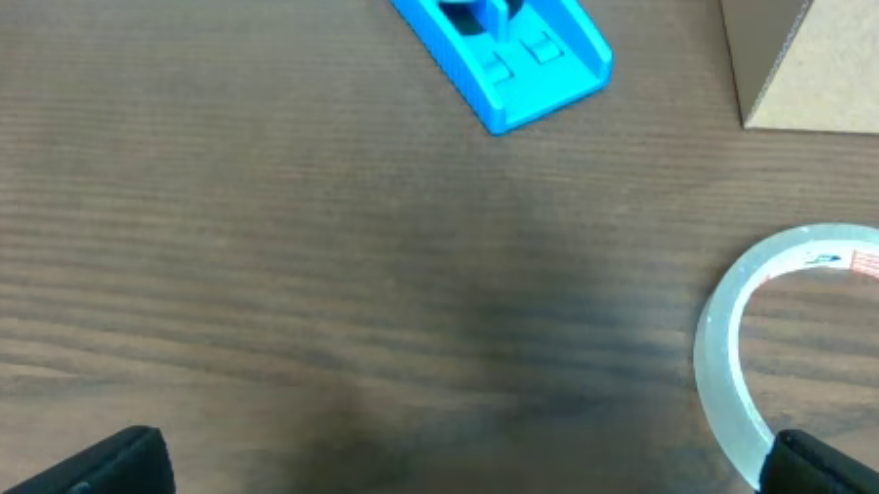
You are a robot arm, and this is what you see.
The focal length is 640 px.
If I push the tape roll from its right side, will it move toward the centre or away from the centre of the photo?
toward the centre
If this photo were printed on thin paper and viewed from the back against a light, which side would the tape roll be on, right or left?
left
